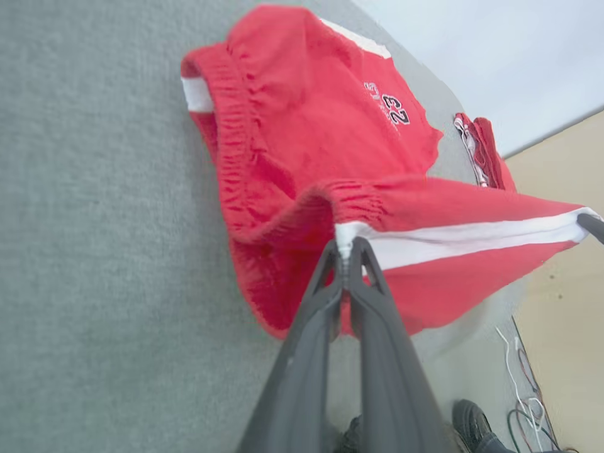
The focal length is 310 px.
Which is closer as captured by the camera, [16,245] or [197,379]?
[16,245]

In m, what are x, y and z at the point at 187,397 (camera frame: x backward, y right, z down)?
(-0.154, -0.057, 0.085)

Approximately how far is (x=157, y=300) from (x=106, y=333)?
2.4 centimetres

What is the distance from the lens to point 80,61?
0.16 m

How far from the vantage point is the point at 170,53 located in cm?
19.9

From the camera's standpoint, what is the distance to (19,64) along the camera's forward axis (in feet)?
0.48

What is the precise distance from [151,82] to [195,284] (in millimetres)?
116

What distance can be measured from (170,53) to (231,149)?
0.280 ft

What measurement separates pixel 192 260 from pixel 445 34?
2.745 feet

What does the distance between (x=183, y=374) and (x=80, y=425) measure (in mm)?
43

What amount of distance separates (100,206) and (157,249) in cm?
3.1

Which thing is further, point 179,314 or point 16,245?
point 179,314

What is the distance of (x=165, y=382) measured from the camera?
149 millimetres

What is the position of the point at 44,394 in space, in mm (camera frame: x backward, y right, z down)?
(-122, -99, 65)

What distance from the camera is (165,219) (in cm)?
16.7

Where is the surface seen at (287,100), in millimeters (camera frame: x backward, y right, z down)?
(-205, -8, -82)

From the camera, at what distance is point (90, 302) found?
0.14 meters

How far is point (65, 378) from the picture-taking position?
0.13 m

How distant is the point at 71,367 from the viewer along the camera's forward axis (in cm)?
13.0

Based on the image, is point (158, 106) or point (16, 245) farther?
point (158, 106)

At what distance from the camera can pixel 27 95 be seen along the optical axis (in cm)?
14.4
